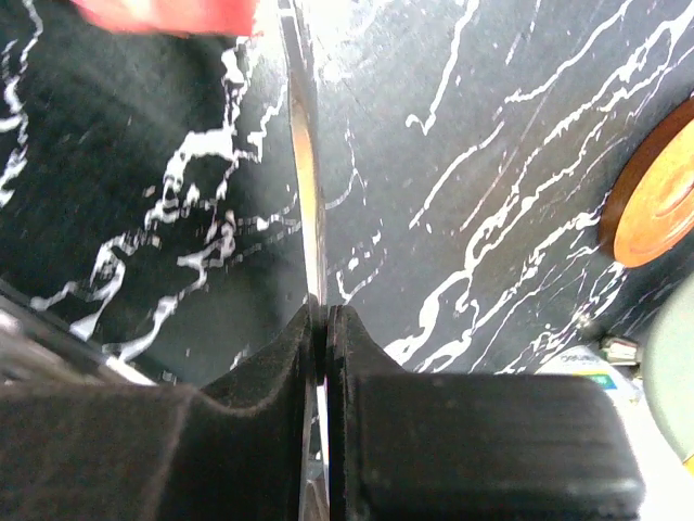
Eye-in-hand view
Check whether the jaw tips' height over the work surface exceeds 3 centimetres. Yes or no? No.
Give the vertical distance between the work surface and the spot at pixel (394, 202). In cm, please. 0.0
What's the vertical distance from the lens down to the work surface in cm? 11.8
